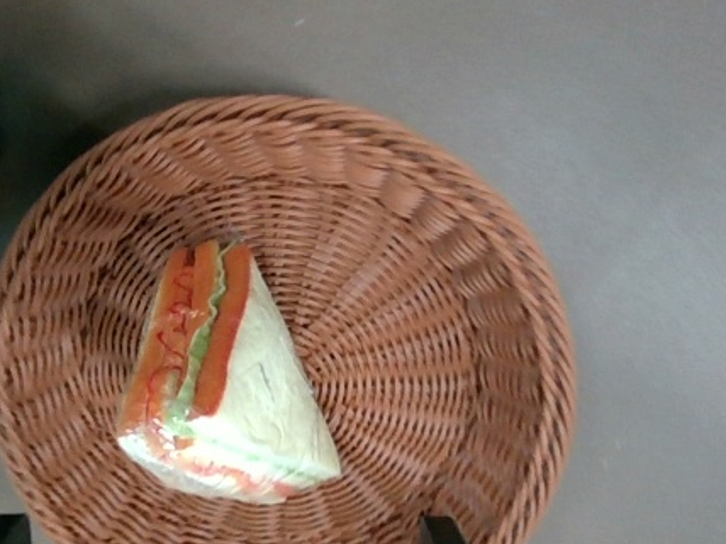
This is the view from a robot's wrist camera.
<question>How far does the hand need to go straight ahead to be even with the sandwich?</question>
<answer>About 9.5 cm</answer>
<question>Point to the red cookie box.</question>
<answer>Not in this picture</answer>
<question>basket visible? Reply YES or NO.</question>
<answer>YES</answer>
